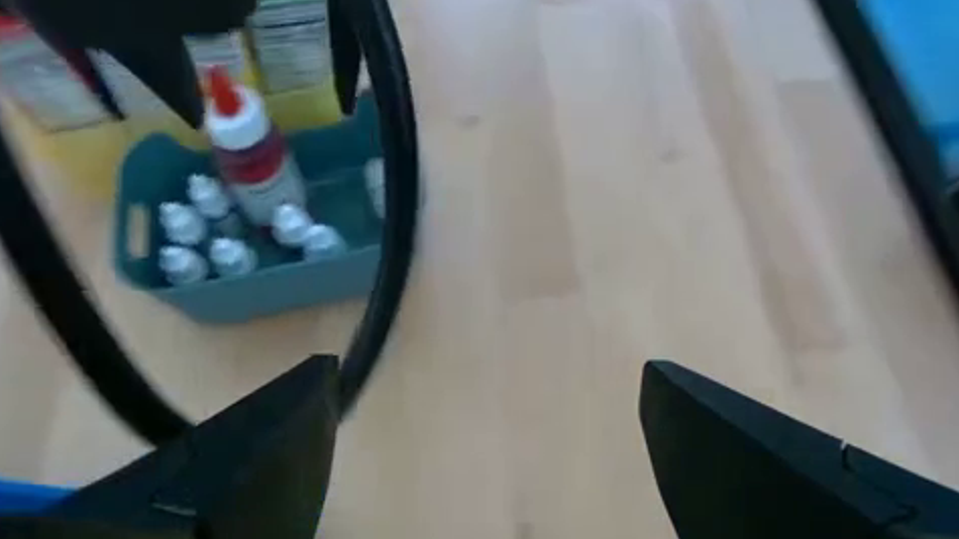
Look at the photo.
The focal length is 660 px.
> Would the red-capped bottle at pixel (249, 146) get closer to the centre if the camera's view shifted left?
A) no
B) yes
B)
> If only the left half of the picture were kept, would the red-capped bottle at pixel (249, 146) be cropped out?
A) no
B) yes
A)
